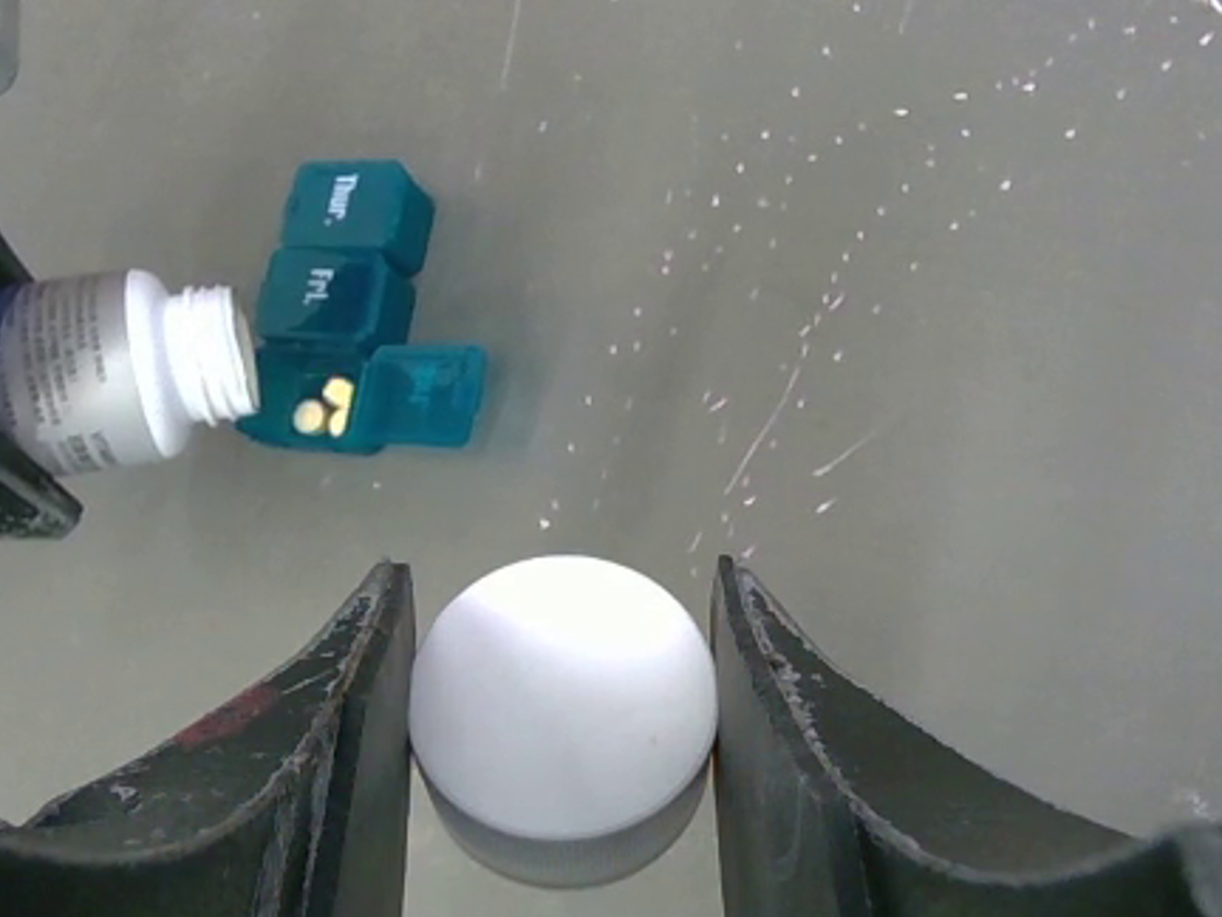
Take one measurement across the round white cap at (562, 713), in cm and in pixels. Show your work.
Actual size ≈ 4.1 cm
Endpoints: (562, 556), (562, 887)
Size in the image = 887 - 556 = 331 px
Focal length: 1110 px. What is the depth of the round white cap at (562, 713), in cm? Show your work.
Distance from the camera = focal length * actual size / size in the image = 1110 * 4.1 / 331 = 13.7 cm
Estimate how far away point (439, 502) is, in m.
0.317
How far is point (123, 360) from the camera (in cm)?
26.8
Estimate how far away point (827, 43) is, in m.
0.318
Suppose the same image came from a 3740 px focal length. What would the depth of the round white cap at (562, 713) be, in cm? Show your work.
Distance from the camera = focal length * actual size / size in the image = 3740 * 4.1 / 331 = 46.3 cm
